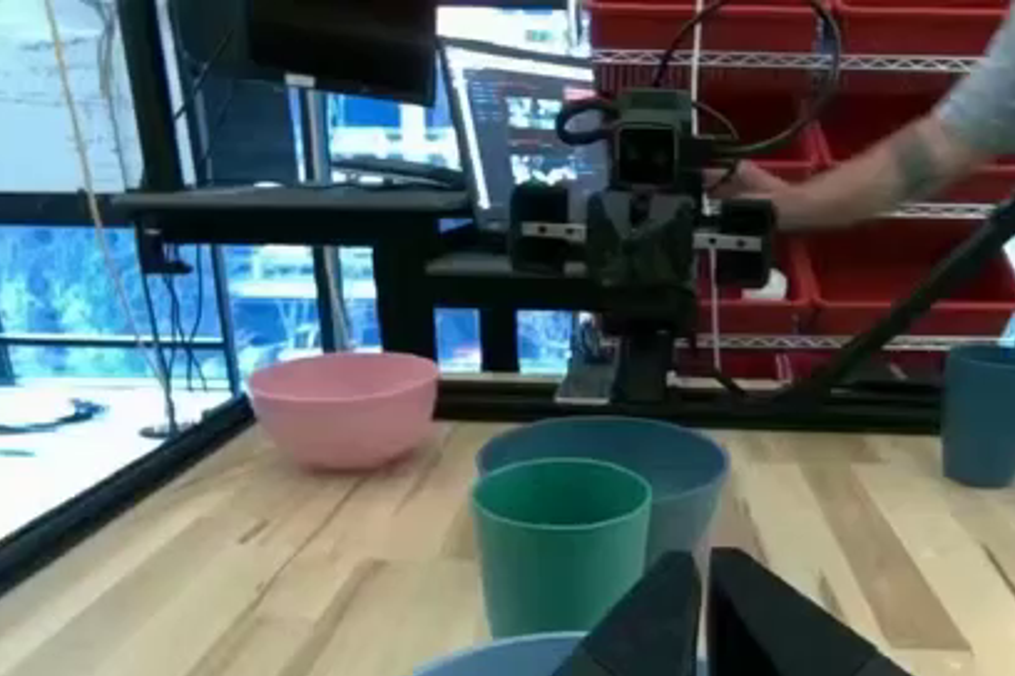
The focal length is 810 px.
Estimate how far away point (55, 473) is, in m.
2.583
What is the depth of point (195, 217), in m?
1.033
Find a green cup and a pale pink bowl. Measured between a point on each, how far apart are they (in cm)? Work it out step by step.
Green cup: pixel (558, 508), depth ≈ 36.7 cm
Pale pink bowl: pixel (344, 406), depth ≈ 59.4 cm
Gap in the image plane ≈ 18.5 cm
Depth gap = 59.4 - 36.7 = 22.7 cm
Total distance = √(gap in the image plane² + depth gap²) = √(18.5² + 22.7²) = 29.3 cm
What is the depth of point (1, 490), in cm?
245.5
